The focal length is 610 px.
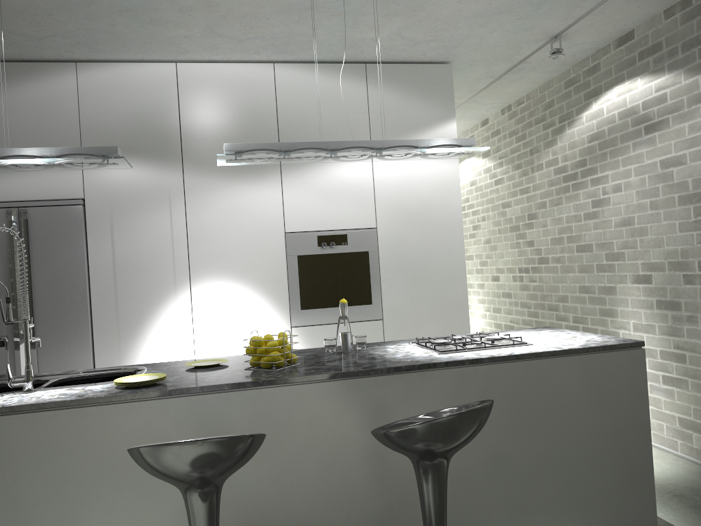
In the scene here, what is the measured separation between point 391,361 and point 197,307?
2015mm

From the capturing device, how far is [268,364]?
2.81m

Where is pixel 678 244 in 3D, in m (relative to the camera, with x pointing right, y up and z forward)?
(2.18, 0.12, 4.03)

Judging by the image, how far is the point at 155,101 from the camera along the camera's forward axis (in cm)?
432

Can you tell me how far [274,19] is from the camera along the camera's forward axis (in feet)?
12.4

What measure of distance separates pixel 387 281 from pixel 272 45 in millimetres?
1887

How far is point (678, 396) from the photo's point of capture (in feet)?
13.5

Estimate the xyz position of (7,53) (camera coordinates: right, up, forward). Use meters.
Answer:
(-2.28, 1.39, 4.04)

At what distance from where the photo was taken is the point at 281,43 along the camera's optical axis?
4175 mm

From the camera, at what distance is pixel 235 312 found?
4400 mm

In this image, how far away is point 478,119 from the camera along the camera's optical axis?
6.81m

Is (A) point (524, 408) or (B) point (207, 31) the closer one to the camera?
(A) point (524, 408)

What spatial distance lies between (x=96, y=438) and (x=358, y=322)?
2.43 m

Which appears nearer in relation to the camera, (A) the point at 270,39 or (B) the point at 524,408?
(B) the point at 524,408

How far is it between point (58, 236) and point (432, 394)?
2.86 metres

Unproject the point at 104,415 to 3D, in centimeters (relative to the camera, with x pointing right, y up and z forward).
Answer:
(-98, -61, 242)

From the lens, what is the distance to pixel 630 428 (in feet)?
9.50

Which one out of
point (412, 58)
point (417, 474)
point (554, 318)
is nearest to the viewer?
point (417, 474)

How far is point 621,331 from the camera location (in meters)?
4.67

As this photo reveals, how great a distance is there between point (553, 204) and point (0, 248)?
445 centimetres

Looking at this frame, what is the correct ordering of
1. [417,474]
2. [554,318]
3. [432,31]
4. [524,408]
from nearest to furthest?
[417,474], [524,408], [432,31], [554,318]

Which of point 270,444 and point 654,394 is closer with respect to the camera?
point 270,444

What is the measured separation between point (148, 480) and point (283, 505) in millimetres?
558
